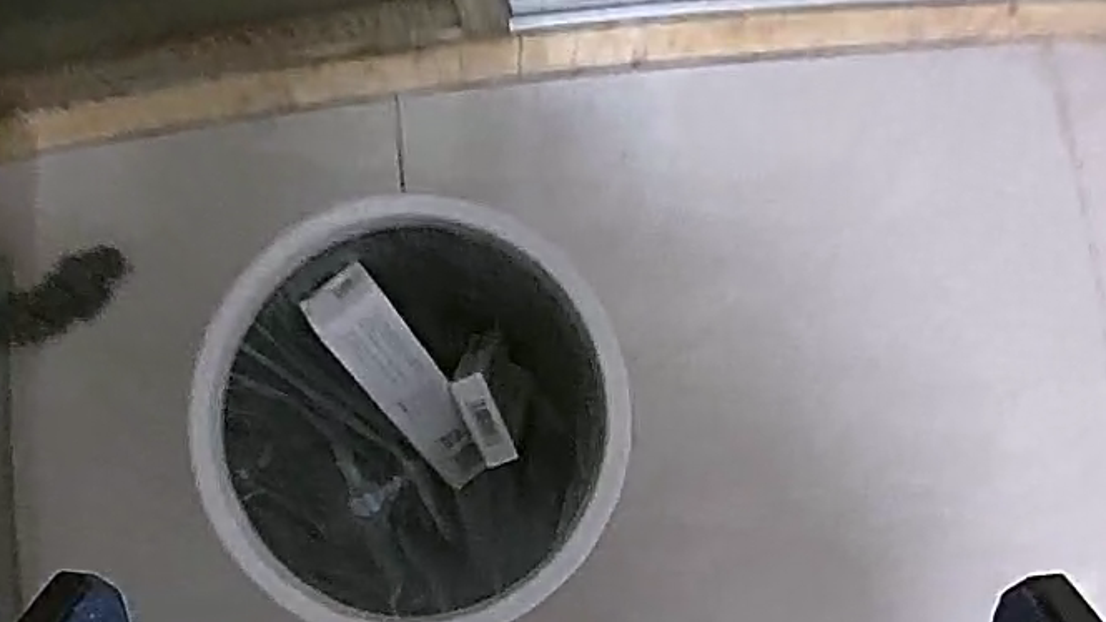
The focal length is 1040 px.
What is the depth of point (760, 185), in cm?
86.9
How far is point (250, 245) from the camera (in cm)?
88.2
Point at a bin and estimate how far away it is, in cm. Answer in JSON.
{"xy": [235, 491], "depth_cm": 58.4}
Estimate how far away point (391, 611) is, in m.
0.566
